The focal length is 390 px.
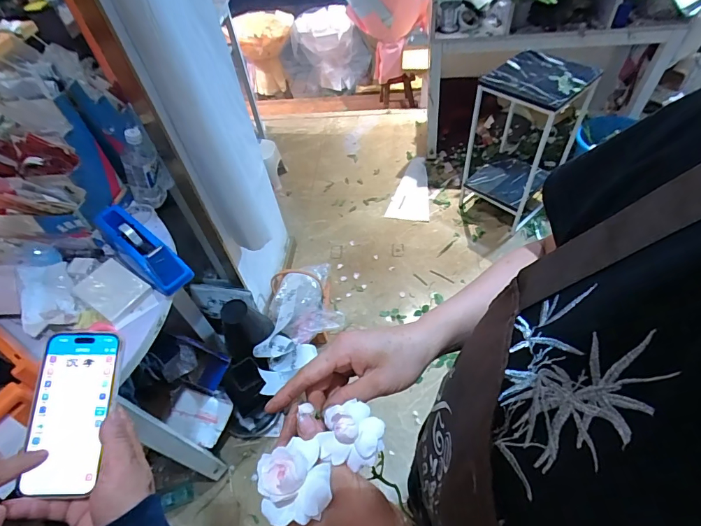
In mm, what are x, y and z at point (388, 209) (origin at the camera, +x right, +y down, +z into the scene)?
(185, -258, 1897)

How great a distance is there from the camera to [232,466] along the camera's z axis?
122.4cm

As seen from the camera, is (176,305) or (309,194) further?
(309,194)

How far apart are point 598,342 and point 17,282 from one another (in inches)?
37.07

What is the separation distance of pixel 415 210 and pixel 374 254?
33.7 centimetres

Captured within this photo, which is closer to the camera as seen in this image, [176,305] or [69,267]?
[69,267]

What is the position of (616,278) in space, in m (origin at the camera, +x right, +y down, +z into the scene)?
(0.149, 0.009, 0.221)

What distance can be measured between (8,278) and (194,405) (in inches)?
23.14

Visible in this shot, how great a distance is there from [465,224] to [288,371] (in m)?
1.04

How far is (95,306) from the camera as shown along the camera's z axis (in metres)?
0.76

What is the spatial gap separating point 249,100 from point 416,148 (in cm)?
94.0

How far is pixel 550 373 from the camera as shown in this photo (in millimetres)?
224

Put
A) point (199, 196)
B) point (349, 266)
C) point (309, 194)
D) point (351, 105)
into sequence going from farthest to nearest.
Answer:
point (351, 105)
point (309, 194)
point (349, 266)
point (199, 196)

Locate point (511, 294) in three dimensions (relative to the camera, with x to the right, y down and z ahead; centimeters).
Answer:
(11.8, 2.3, 29.0)

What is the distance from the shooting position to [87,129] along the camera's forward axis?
838mm

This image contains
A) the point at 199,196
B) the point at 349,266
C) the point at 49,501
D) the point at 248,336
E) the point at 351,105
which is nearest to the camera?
the point at 49,501

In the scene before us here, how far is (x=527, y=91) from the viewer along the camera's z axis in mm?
1365

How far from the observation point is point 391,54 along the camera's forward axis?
2.56m

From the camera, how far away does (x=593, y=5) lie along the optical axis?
1507mm

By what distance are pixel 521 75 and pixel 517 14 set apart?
0.55 m

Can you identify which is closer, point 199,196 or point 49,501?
point 49,501

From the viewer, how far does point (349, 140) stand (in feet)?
7.45

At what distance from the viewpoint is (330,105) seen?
2.68 meters
